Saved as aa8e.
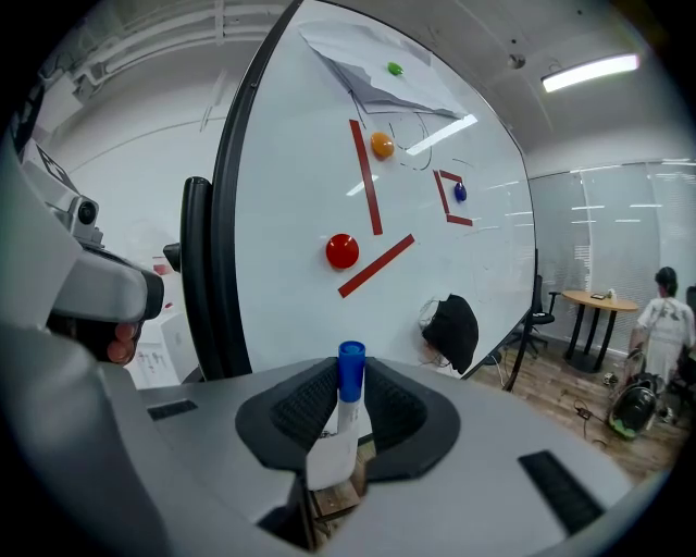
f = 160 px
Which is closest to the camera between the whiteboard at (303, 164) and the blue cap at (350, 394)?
the blue cap
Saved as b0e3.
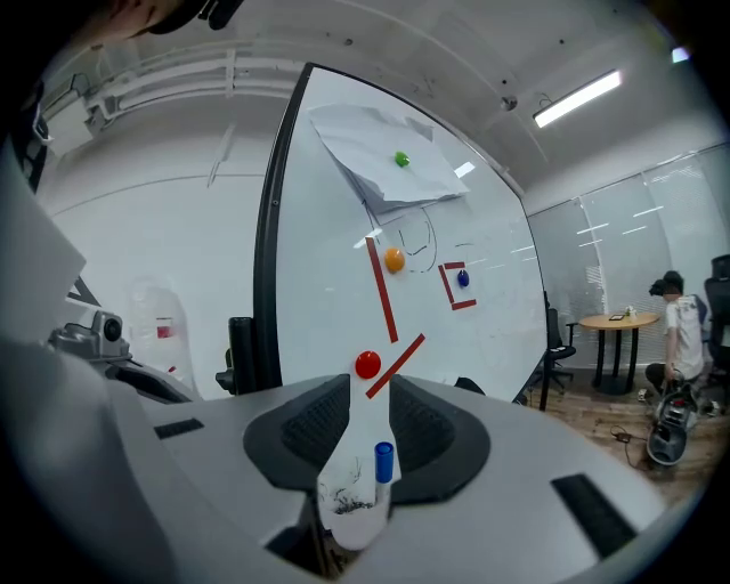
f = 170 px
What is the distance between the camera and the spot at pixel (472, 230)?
343 mm
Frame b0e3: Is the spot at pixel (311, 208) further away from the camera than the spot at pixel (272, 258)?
yes
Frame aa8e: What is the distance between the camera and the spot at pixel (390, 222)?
167 mm
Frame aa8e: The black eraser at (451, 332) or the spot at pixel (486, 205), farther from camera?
the spot at pixel (486, 205)
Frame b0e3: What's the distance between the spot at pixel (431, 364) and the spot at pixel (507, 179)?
3201 mm
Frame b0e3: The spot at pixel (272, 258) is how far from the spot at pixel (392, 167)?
238 mm
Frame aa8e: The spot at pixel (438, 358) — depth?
228 mm
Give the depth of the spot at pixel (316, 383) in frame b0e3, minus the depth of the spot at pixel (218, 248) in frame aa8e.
-21 mm
